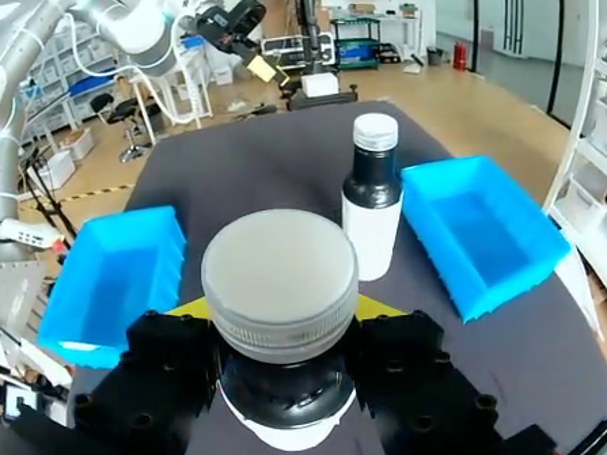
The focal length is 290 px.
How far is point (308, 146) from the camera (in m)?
0.620
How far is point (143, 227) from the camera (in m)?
0.384
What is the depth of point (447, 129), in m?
2.216
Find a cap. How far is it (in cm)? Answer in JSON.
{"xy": [375, 129], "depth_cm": 23.6}
